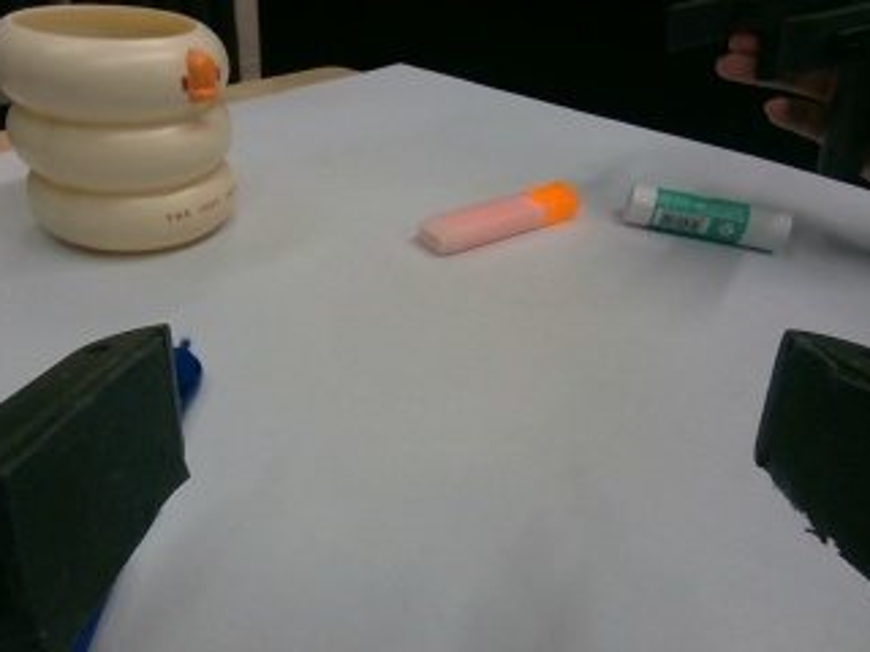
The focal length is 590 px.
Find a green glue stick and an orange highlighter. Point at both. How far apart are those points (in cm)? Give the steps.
Green glue stick: at (719, 221), depth ≈ 36.6 cm
Orange highlighter: at (512, 215), depth ≈ 35.1 cm
Offset across the image ≈ 13.2 cm
Depth offset = 36.6 - 35.1 = 1.5 cm
Total distance = √(offset across the image² + depth offset²) = √(13.2² + 1.5²) = 13.3 cm
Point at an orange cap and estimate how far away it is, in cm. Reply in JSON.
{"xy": [555, 196], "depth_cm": 37.1}
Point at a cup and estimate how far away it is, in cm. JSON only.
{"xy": [107, 71], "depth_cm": 24.3}
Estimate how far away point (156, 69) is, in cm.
25.1
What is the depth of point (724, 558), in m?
0.186
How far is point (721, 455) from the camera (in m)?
0.224
